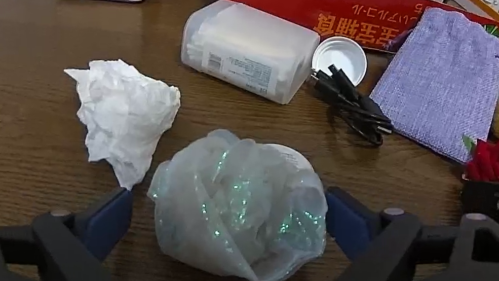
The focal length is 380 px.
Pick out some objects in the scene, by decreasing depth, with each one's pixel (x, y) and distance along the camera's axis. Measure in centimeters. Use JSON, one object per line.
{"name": "round white lid", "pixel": [344, 53], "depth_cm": 27.4}
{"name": "crumpled white tissue", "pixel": [125, 112], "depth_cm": 18.7}

